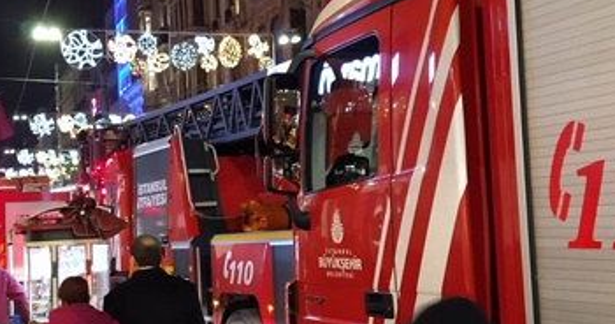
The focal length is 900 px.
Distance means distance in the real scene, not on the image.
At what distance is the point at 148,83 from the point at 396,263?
4257 centimetres

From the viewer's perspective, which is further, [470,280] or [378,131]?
[378,131]

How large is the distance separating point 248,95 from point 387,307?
6826 mm

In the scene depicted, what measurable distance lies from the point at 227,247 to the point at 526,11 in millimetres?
5787

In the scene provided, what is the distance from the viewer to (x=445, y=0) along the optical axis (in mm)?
4276

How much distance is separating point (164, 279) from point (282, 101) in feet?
4.41

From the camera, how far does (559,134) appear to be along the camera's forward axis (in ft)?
11.9

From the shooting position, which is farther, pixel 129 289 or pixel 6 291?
pixel 6 291

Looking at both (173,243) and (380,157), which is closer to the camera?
(380,157)

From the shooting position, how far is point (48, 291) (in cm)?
1204

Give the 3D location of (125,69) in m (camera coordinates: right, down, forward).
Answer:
(-13.11, -6.66, 65.17)

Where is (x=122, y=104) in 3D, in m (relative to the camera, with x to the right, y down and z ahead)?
(-13.44, -4.15, 65.65)

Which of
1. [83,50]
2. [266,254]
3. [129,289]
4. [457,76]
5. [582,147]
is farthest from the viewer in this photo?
[83,50]

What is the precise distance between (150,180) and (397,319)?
7.96 m

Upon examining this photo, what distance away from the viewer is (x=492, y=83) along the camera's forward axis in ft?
13.2

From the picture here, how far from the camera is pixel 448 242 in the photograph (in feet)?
13.8

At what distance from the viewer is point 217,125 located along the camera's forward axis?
11.7m

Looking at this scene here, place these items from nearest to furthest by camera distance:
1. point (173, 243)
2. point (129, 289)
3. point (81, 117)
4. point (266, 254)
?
point (129, 289), point (266, 254), point (173, 243), point (81, 117)

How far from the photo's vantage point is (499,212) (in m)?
3.98

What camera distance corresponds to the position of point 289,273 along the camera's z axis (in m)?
8.01

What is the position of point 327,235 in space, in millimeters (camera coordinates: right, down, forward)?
(117, 419, 5238)

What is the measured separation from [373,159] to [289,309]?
59.3 inches

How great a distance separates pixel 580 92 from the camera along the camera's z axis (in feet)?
11.5
